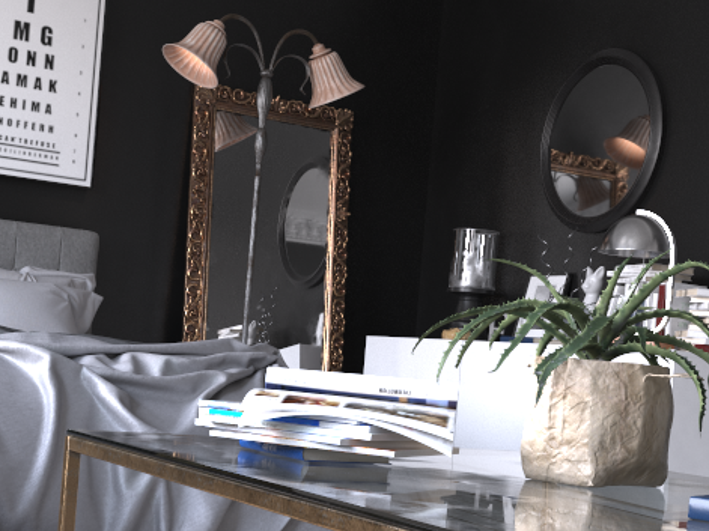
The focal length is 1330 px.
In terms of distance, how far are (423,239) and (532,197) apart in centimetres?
107

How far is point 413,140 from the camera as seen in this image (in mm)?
8114

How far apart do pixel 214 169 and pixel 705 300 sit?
2.98 meters

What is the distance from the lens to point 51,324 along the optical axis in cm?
618

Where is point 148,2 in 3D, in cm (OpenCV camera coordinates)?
(-110, -140, 729)

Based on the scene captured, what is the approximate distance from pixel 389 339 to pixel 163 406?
9.28 feet

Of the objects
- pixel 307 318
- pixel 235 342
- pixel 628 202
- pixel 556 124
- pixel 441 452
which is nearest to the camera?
pixel 441 452

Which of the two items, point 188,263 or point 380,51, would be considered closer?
point 188,263

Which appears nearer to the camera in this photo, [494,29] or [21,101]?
[21,101]

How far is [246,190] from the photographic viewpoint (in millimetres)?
7473

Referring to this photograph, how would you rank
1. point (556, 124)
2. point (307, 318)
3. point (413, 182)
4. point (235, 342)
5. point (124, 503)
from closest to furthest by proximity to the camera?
point (124, 503), point (235, 342), point (556, 124), point (307, 318), point (413, 182)

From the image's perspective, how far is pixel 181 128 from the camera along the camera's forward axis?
7369 mm

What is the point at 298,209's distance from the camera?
7.63 metres

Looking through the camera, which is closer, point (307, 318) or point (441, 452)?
point (441, 452)

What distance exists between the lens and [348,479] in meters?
1.80

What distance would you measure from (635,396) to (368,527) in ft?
2.27

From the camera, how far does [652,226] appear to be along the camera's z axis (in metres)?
5.55

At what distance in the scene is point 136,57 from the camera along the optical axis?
7252mm

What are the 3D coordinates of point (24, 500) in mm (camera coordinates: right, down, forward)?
(-985, 701, 3956)

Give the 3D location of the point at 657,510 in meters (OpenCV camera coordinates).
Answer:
(0.39, 0.32, 1.70)

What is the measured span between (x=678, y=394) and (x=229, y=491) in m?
3.78

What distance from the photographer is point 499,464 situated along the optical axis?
236 cm

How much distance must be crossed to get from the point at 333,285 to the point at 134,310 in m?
1.17
